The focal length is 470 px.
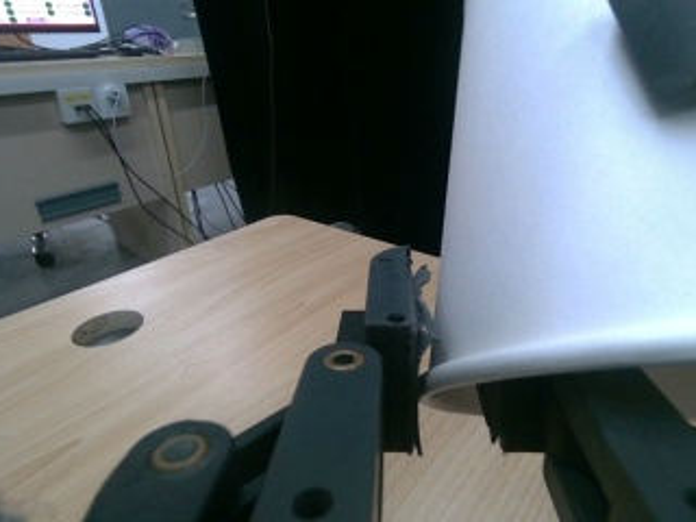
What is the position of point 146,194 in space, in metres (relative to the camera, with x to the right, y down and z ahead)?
(-0.617, -0.205, 1.520)

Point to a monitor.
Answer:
(14, 14)

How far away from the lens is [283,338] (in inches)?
13.90

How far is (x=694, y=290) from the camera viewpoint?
55mm

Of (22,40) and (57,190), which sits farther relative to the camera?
(22,40)

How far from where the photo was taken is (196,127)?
1.56 m

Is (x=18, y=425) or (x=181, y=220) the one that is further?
(x=181, y=220)

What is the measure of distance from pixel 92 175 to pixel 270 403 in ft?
4.39

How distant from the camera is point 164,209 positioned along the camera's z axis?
1600 millimetres

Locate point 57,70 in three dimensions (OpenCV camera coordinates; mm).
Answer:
(-734, -485, 1268)

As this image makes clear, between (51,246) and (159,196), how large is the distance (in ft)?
2.50

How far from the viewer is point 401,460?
245mm

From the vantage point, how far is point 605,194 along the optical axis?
0.06 m

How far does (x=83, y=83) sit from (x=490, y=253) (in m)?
1.50

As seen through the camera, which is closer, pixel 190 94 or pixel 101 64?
pixel 101 64

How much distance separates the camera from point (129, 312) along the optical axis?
40.2 cm

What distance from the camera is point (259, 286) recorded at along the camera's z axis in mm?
429

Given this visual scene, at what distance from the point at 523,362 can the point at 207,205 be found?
1830 millimetres
